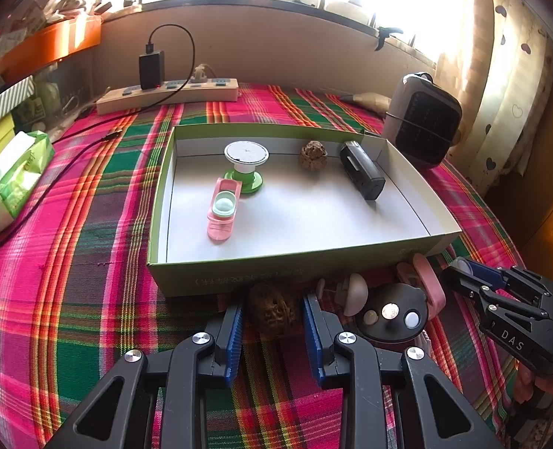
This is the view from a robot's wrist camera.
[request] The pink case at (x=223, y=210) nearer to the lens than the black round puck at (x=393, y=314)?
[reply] No
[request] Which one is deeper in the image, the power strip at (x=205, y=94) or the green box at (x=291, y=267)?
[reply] power strip
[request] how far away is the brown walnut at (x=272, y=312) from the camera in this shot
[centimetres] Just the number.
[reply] 10.2
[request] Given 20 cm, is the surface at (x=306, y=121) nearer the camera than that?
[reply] No
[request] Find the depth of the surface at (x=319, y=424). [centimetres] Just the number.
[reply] 8.4
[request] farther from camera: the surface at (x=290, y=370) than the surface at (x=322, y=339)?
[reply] Yes
